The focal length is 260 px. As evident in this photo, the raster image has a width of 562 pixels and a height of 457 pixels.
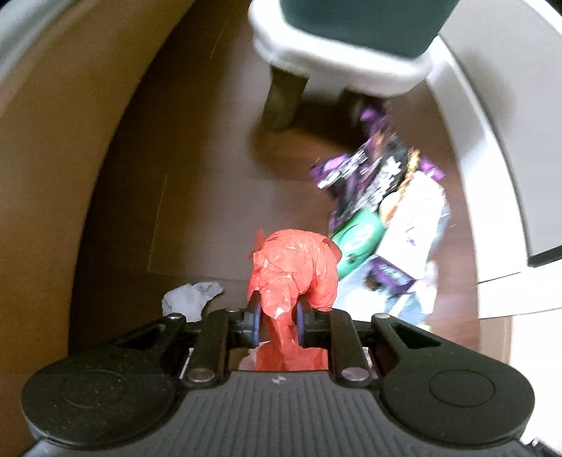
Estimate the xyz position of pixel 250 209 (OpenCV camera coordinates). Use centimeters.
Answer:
(-3.9, -3.3, 35.0)

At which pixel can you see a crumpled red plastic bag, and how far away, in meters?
(293, 269), 0.141 meters

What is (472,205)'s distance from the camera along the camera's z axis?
38.5 centimetres

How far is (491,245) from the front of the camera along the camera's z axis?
332 mm

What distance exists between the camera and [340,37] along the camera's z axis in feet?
0.78

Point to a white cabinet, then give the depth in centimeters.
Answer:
[492,175], 33.0 centimeters

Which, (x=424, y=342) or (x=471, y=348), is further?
(x=471, y=348)

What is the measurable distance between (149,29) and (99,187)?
0.25 m

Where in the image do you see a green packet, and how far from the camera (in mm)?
(355, 242), 287 mm

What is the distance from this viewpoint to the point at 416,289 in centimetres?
28.6

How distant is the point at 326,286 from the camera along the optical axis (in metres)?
0.15

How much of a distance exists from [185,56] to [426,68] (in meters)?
0.45

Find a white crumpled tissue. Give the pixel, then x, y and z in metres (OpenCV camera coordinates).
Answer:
(191, 297), at (-0.101, 0.072, 0.289)

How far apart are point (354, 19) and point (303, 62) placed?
0.271 ft

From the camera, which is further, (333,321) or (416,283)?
(416,283)

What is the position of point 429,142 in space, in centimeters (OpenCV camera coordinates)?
(28.6, -17.6, 42.9)

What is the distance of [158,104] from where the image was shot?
0.39 m

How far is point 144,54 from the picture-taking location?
196 mm

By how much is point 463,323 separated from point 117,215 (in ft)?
1.82

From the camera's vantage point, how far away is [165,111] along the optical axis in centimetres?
38.6

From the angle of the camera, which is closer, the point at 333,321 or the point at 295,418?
the point at 295,418
